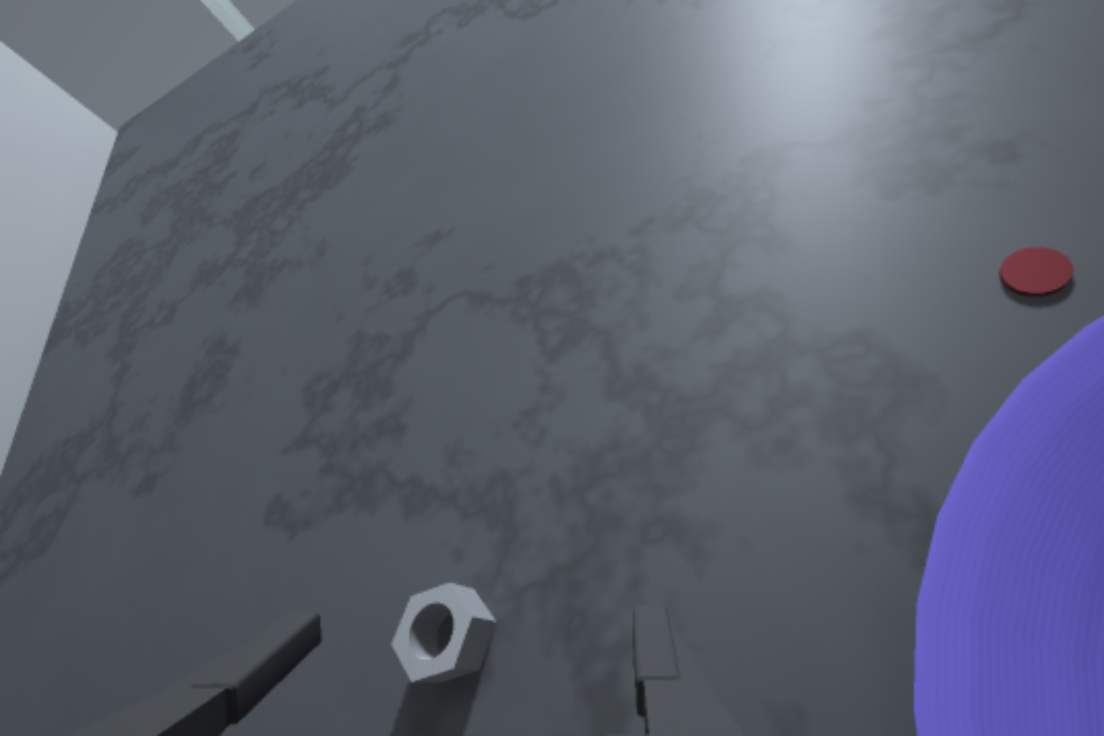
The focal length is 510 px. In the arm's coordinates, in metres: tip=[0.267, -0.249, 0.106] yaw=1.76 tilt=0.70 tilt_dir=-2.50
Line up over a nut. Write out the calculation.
Nut: pixel (426, 627)
Spot straight below the gripper: (570, 640)
Error right in the picture ~ -0.050 m
Error up in the picture ~ 0.005 m
Picture right, in the arm's axes = (cos(yaw), sin(yaw)) = (cos(1.76), sin(1.76)) = (-0.188, 0.982)
Picture up, in the arm's axes = (-sin(yaw), cos(yaw)) = (-0.982, -0.188)
Move = error right * picture right + error up * picture up = -0.050 * (-0.188, 0.982) + 0.005 * (-0.982, -0.188) = (0.004, -0.050) m
New position = tip + move = (0.267, -0.249) + (0.004, -0.050) = (0.271, -0.299) m
Distance to move = sqrt(0.004**2 + (-0.050)**2) = 0.050 m
Already lined up (within 0.02 m)? 0.050 >= 0.02, so no
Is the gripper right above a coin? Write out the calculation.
Coin: pixel (1036, 271)
Spot straight below the gripper: (570, 640)
Error right in the picture ~ 0.152 m
Error up in the picture ~ 0.097 m
Picture right, in the arm's axes = (cos(yaw), sin(yaw)) = (cos(1.76), sin(1.76)) = (-0.188, 0.982)
Picture up, in the arm's axes = (-sin(yaw), cos(yaw)) = (-0.982, -0.188)
Move = error right * picture right + error up * picture up = 0.152 * (-0.188, 0.982) + 0.097 * (-0.982, -0.188) = (-0.124, 0.131) m
New position = tip + move = (0.267, -0.249) + (-0.124, 0.131) = (0.143, -0.118) m
Distance to move = sqrt((-0.124)**2 + 0.131**2) = 0.180 m
Lined up (within 0.02 m)? 0.180 >= 0.02, so no
